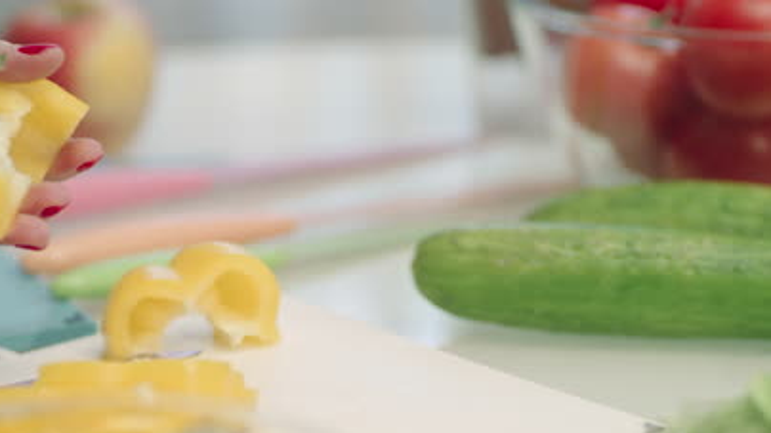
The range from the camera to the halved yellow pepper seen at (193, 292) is 93.2 cm.
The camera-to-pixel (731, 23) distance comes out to 110.2 cm.
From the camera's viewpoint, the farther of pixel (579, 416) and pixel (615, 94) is pixel (615, 94).
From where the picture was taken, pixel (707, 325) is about 96.7 cm away.
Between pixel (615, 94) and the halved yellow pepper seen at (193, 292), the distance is 33.4 cm.
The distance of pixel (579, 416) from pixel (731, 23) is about 31.6 cm.
